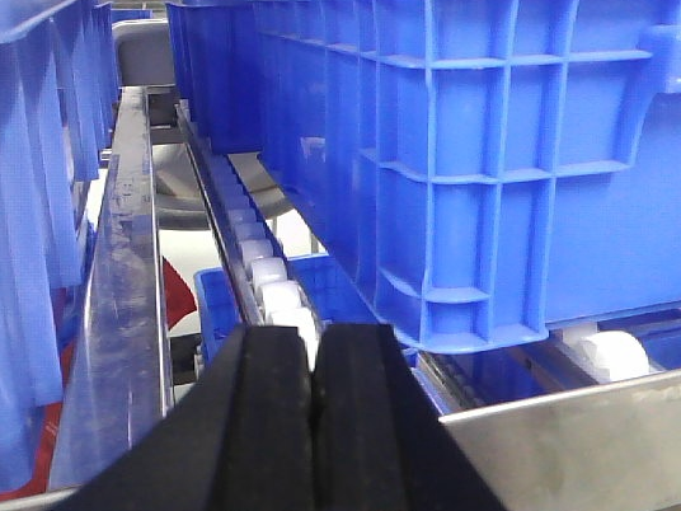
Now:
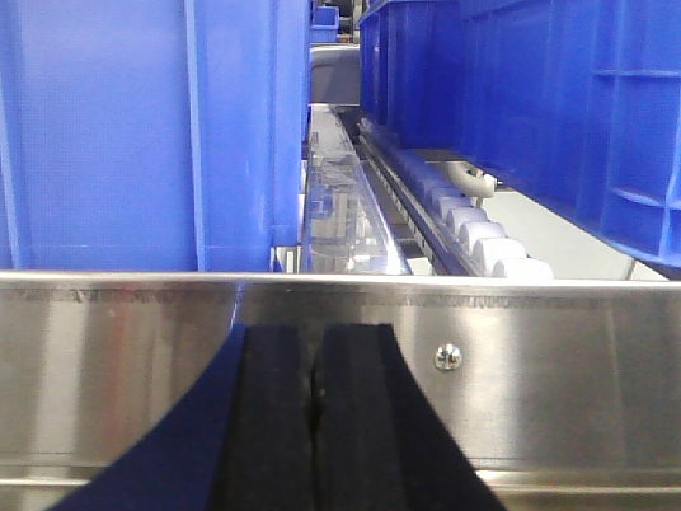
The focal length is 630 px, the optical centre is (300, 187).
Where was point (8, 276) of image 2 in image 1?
out of view
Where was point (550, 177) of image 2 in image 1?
[339, 225]
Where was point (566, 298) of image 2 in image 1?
hidden
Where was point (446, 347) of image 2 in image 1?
hidden
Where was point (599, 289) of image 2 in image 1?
hidden
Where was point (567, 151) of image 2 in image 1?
[349, 209]
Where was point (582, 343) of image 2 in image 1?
hidden
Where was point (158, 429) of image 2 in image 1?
on the gripper
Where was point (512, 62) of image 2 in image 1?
[301, 97]
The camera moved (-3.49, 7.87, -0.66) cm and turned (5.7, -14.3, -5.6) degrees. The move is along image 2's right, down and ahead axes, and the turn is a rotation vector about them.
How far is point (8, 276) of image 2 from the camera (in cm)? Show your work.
Same point in image 1: out of view, so can't triangulate
Estimated depth ≈ 22.4 cm
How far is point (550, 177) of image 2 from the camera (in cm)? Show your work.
Same point in image 1: (339, 225)
Lens distortion: small
With the camera's turn undone = (339, 225) rotated by (-5.7, 14.3, 5.6) degrees = (497, 304)
Parallax in y = 304 - 177 = 127 px
Pixels from centre = 304 - 187 = 117 px
Depth = (focal length · move down - pixels from centre · move ahead) / parallax = (630 · 7.87 - 117 · (-0.66)) / 127 = (4958.1 - (-77.22)) / 127 = 5035.32 / 127 = 39.6 cm
